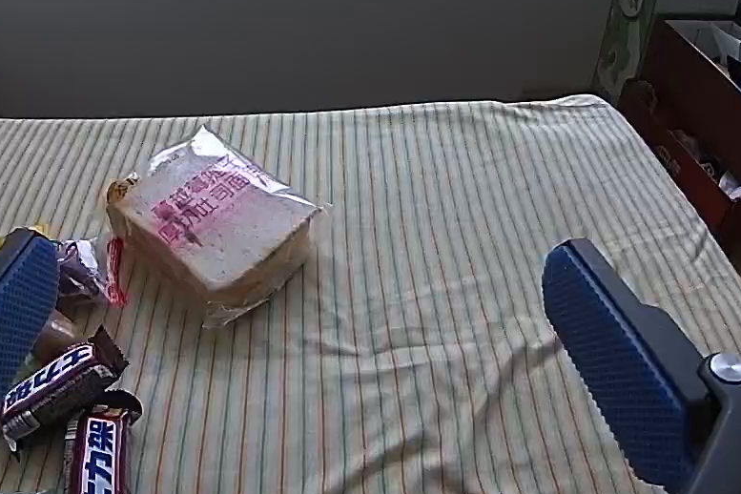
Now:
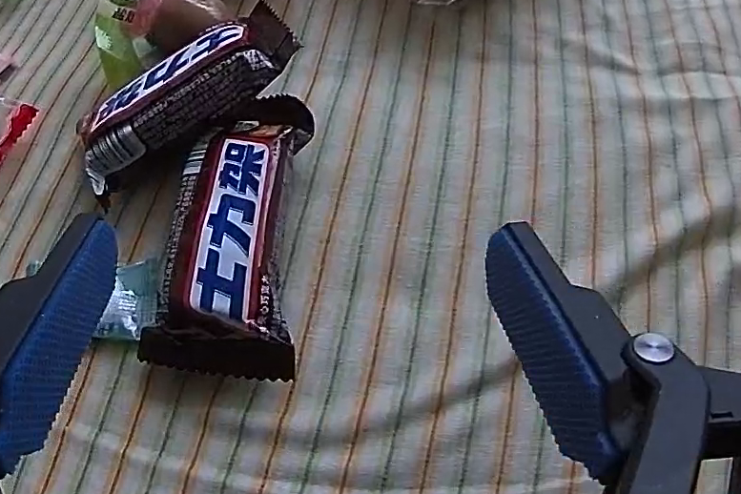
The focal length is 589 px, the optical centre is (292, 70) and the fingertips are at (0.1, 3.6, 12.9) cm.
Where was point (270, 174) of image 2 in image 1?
[118, 438]
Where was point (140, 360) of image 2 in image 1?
out of view
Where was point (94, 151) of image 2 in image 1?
[8, 425]
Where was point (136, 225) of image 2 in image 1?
[38, 467]
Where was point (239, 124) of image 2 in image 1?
[96, 407]
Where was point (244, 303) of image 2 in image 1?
out of view
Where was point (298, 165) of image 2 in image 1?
[134, 432]
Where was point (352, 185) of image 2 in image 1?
[169, 443]
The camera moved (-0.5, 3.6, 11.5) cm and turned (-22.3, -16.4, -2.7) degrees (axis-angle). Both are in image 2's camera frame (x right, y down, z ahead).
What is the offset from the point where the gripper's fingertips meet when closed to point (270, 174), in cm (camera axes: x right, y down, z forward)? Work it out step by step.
Same point in image 1: (118, 438)
Lens distortion: too large to triangulate
Estimated depth: about 15.3 cm
Right of the camera = (x - centre x) * depth / focal length = (270 - 292) * 15.3 / 589 = -0.6 cm
Down from the camera = (y - centre y) * depth / focal length = (174 - 70) * 15.3 / 589 = 2.7 cm
From the fingertips = (right, down, depth) - fingertips = (-0.6, 2.7, 15.3) - (0.1, 3.6, 12.9) = (-0.7, -0.9, 2.4) cm
Is that point where the fingertips would close? no
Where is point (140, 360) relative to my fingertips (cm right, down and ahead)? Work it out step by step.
Same point in image 1: out of view, so can't triangulate
Estimated depth: about 13.3 cm
Right of the camera: about -3.9 cm
Down from the camera: about 7.4 cm
From the fingertips = (right, down, depth) - fingertips = (-3.9, 7.4, 13.3) - (0.1, 3.6, 12.9) = (-4.0, 3.8, 0.4) cm
Is that point where the fingertips would close? no
